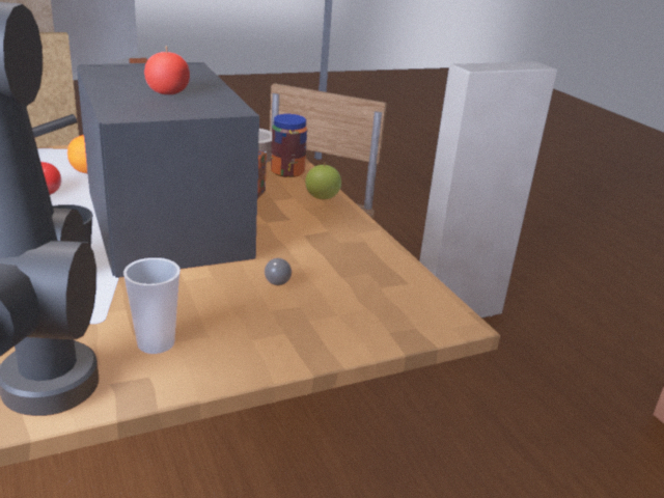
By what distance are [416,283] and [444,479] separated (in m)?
1.069

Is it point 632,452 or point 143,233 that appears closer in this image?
point 143,233

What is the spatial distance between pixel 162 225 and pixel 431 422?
1398mm

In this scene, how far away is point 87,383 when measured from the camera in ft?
2.576

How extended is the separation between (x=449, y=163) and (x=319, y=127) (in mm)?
476

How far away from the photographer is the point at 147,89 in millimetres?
1089

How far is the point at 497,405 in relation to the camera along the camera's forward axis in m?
2.260

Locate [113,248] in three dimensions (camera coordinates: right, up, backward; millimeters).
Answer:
(-326, 1, -1013)

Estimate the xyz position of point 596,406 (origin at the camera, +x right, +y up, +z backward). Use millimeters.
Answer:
(891, -531, -2293)

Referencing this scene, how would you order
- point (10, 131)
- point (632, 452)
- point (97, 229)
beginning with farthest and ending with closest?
1. point (632, 452)
2. point (97, 229)
3. point (10, 131)

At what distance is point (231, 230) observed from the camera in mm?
1080

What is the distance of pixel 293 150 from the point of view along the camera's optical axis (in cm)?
141.7

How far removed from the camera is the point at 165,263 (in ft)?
2.886

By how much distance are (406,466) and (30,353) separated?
1451mm

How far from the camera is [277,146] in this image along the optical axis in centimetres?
141.9

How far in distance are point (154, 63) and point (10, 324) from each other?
0.625 metres

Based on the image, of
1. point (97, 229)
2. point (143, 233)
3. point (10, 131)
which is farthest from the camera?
point (97, 229)

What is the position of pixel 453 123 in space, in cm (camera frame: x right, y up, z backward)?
(40.8, 41.9, -227.4)

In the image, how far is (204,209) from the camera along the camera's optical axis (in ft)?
3.423

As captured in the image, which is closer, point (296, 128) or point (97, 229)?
point (97, 229)

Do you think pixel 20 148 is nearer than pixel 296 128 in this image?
Yes

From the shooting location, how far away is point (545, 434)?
7.063ft

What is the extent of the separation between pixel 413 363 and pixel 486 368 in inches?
62.41
